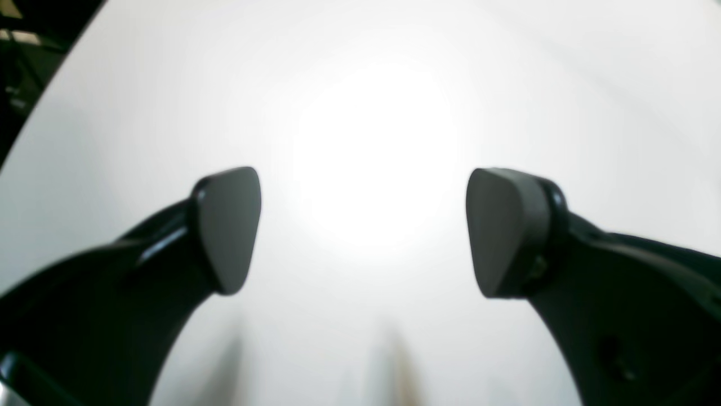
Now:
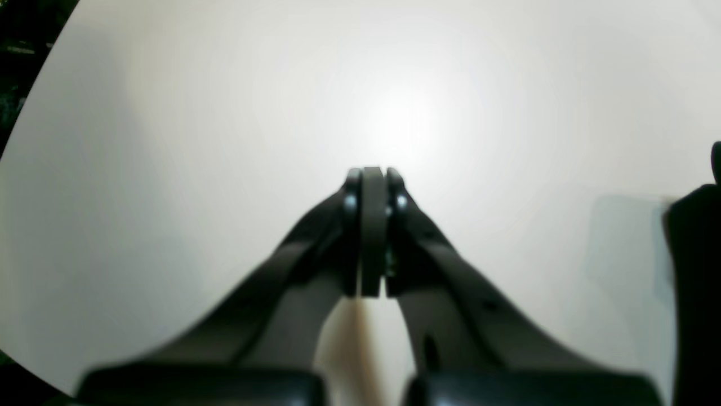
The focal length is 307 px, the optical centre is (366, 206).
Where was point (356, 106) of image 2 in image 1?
[335, 186]
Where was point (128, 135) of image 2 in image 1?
[106, 207]
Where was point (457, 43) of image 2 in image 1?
[420, 133]
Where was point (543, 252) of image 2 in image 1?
[499, 318]
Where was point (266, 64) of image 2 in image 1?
[251, 143]
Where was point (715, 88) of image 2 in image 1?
[620, 178]
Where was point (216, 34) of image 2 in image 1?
[203, 112]
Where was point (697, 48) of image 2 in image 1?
[604, 145]
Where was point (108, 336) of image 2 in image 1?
out of view
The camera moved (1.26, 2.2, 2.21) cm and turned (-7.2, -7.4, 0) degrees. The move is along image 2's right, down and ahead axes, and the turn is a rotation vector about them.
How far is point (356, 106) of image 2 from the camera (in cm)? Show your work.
In image 1: (335, 186)
Lens distortion: small
Corrected for the turn = (335, 186) rotated by (7.2, 7.4, 0) degrees = (375, 147)
Disparity in y = 147 - 106 = 41 px
Pixels from centre = 147 - 206 = -59 px
Depth = (focal length * move down - pixels from centre * move ahead) / disparity = (307 * 2.2 - (-59) * 2.21) / 41 = (675.4 - (-130.39)) / 41 = 805.79 / 41 = 19.7 cm
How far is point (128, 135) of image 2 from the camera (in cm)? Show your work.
In image 1: (106, 207)
Lens distortion: small
Corrected for the turn = (106, 207) rotated by (7.2, 7.4, 0) degrees = (166, 170)
Disparity in x = 166 - 128 = 38 px
Pixels from centre = 166 - 366 = -200 px
Depth = (focal length * move right - pixels from centre * move ahead) / disparity = (307 * 1.26 - (-200) * 2.21) / 38 = (386.82 - (-442)) / 38 = 828.82 / 38 = 21.8 cm
